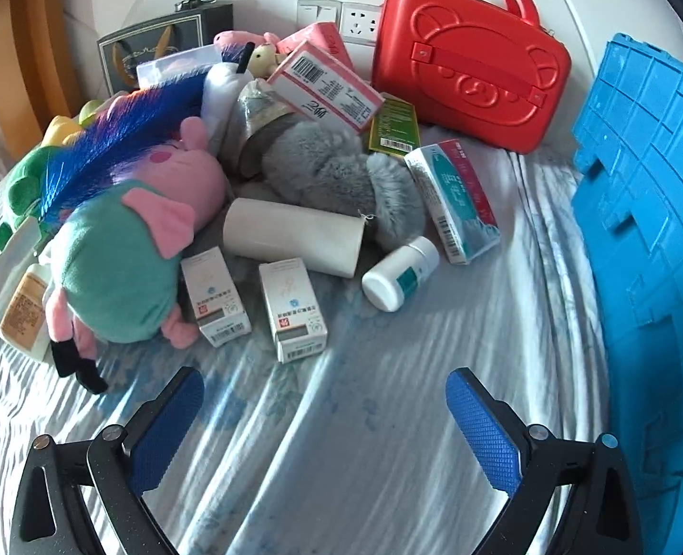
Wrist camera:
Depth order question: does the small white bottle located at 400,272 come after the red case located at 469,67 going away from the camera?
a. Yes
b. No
b.
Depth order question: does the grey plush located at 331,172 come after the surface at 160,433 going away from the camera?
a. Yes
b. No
a.
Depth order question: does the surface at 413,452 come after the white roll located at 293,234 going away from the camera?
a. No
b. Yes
a.
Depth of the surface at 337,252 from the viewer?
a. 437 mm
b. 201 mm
b.
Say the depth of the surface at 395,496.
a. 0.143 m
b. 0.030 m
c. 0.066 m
a.
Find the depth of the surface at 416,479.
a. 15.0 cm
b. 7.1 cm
a.
